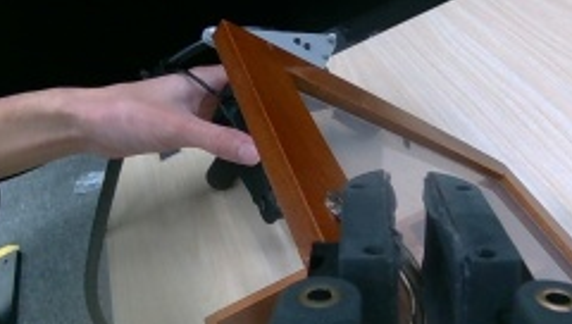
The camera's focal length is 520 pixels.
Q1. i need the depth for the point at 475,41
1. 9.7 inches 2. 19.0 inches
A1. 2

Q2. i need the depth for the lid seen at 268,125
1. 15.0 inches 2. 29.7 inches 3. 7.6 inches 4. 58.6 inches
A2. 3

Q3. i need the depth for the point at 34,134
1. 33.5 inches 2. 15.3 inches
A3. 2

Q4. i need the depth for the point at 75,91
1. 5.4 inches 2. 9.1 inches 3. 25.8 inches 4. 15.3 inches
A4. 4

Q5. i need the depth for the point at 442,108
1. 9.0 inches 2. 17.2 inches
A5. 2

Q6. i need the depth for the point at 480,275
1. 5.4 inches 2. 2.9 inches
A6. 2

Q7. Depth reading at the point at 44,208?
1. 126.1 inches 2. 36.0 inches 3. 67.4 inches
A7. 3

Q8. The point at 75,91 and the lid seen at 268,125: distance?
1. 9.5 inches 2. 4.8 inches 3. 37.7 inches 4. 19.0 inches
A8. 1

